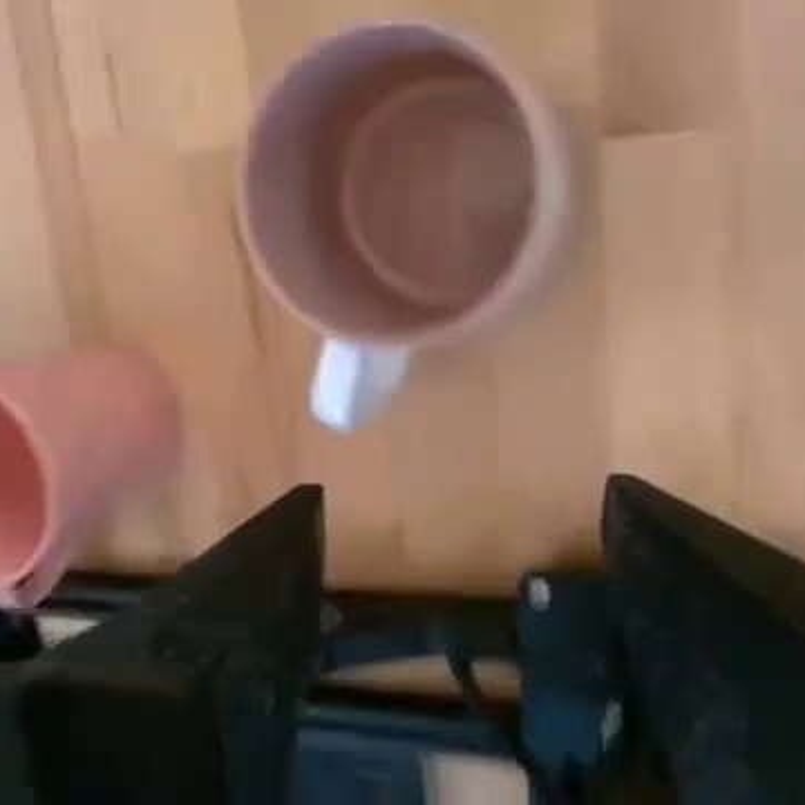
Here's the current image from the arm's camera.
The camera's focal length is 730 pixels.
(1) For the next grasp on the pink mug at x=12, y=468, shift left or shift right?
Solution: left
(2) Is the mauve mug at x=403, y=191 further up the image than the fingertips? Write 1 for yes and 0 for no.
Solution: 1
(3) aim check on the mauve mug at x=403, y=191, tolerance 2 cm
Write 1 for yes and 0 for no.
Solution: 0
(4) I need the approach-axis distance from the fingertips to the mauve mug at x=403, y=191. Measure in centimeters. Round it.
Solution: 20
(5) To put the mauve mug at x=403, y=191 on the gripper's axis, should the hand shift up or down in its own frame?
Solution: up
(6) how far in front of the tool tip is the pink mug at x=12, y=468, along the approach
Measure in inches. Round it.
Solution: 7
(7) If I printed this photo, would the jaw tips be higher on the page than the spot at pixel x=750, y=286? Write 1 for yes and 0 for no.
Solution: 0
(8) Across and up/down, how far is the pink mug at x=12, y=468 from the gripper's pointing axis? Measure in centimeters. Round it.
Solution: 17 to the left, 7 down
